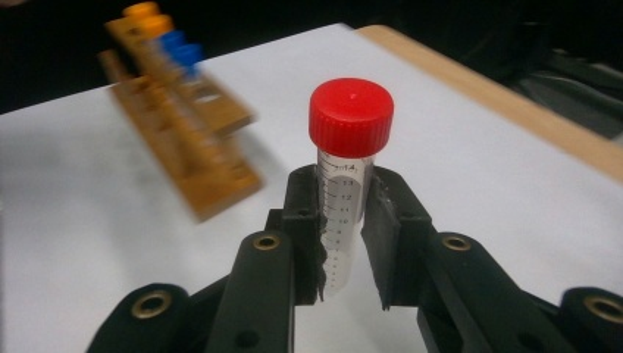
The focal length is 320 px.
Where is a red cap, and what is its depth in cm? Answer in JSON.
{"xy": [351, 103], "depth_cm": 6.6}
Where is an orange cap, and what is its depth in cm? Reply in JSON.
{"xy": [156, 25], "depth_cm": 25.4}
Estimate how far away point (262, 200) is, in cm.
29.1
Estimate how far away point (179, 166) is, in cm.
28.1
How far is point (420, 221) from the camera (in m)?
0.072
